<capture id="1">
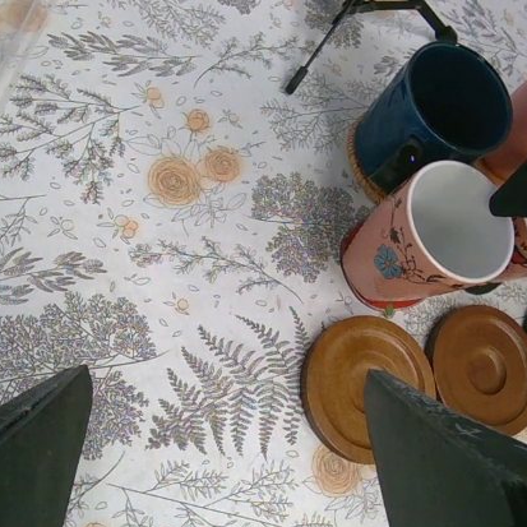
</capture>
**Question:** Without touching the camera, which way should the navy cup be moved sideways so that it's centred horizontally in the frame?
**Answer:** left

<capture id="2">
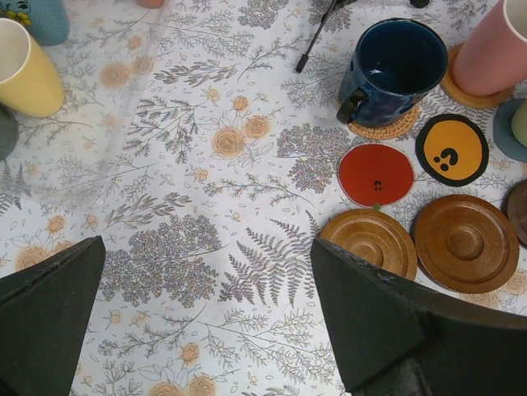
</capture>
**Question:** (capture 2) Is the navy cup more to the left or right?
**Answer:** right

